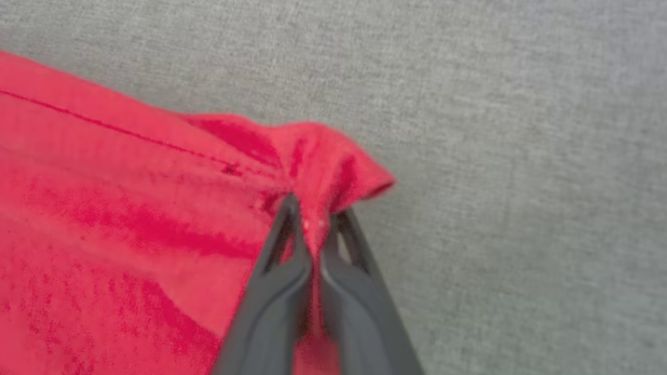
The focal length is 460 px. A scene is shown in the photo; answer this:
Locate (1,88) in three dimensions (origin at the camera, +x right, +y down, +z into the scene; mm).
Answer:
(-137, -41, 179)

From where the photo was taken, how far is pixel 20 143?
0.572 ft

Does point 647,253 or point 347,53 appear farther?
point 347,53

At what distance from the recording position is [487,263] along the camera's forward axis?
0.148 metres

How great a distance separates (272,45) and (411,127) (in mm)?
64

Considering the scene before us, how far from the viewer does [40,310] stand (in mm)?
164

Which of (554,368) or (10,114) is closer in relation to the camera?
(554,368)

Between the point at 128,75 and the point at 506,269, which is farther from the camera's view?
the point at 128,75

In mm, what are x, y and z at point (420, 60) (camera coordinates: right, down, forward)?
(32, -47, 167)

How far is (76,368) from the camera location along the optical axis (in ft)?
0.513

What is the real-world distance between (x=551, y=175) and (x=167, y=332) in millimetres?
140

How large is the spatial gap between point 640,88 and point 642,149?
21 mm

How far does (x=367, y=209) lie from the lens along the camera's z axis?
0.156 metres

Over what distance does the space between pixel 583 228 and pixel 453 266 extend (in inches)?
1.66

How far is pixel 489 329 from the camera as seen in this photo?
5.67 inches

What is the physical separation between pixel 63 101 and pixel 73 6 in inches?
2.23

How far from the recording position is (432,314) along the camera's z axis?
0.483 ft

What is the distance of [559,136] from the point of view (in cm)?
15.4

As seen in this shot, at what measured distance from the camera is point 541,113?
0.515 ft

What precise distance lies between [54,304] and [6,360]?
0.026 meters

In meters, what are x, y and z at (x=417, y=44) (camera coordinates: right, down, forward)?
(0.031, -0.053, 0.169)
